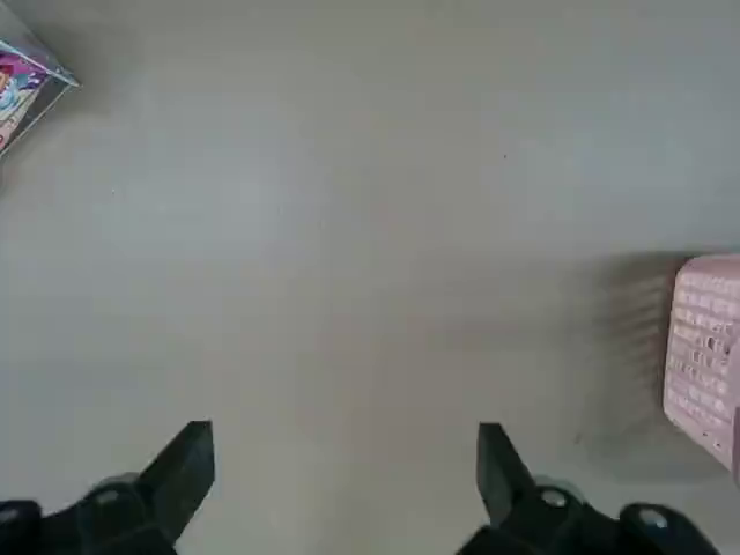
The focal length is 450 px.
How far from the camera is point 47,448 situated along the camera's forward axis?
0.631 metres

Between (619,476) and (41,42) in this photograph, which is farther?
(619,476)

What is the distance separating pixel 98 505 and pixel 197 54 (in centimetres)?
59.9

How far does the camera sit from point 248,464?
0.631 m

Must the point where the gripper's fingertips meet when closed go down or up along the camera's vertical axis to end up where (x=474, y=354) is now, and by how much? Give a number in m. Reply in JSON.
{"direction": "down", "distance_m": 0.045}

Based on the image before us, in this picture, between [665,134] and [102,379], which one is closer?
[665,134]

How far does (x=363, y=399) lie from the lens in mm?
618

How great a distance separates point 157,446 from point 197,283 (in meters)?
0.243

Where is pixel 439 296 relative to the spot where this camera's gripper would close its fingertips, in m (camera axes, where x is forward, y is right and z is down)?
(0.442, 0.099, -0.034)

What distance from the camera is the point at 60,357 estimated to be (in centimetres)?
61.4

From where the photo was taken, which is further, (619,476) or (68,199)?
(619,476)

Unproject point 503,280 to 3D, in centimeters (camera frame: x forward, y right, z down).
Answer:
(59.5, 17.4, -0.5)

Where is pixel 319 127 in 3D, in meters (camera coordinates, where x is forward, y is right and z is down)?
(0.572, -0.067, -0.199)

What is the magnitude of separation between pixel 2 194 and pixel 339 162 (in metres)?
0.446

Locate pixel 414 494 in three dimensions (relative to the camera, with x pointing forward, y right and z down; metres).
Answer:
(0.635, 0.060, 0.299)

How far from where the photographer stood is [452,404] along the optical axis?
2.026 ft

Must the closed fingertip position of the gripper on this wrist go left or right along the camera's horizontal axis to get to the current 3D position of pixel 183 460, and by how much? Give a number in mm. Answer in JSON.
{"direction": "left", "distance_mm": 42}

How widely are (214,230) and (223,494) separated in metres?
0.375

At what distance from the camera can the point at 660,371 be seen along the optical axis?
0.609 metres

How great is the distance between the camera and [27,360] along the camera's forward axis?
61.4 cm

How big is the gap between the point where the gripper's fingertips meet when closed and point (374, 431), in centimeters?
49.3

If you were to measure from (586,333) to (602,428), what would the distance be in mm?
139

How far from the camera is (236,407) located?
621 millimetres

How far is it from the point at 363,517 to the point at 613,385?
1.301 ft

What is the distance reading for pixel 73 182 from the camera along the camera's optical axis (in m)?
0.583
